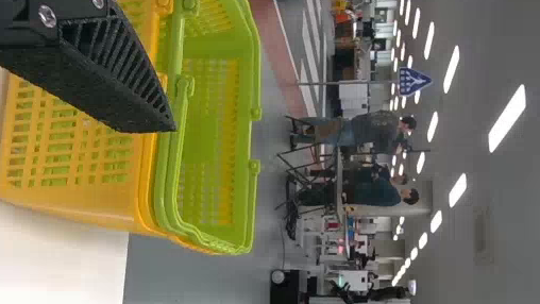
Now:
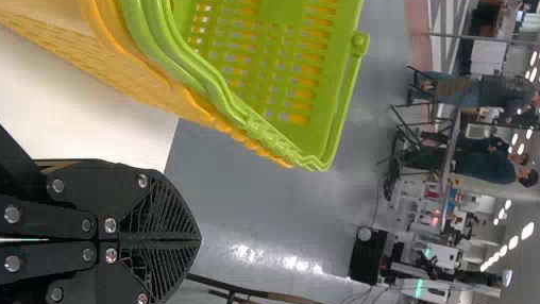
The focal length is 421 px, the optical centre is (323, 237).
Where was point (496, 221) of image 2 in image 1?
[396, 237]
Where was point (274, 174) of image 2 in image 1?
hidden
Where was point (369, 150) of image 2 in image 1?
[266, 198]
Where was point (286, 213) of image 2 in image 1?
[201, 274]
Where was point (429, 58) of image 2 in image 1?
[303, 104]
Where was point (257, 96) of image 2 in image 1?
[192, 211]
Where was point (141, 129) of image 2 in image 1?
[106, 246]
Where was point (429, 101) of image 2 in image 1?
[311, 144]
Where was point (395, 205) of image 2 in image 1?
[301, 243]
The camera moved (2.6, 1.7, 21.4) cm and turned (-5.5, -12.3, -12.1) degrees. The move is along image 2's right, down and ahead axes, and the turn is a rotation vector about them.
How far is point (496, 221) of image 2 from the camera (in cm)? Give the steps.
Match in image 1: (396, 237)
Lens distortion: small
Corrected for the turn = (396, 237) rotated by (5.5, 12.3, 12.1) degrees = (497, 222)
Disparity in x = 497 - 496 = 1 px, too small to triangulate
Depth by eye ~ 931.8 cm
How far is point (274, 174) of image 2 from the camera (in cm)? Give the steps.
Match in image 1: hidden, so can't triangulate
Depth by eye ~ 237.5 cm
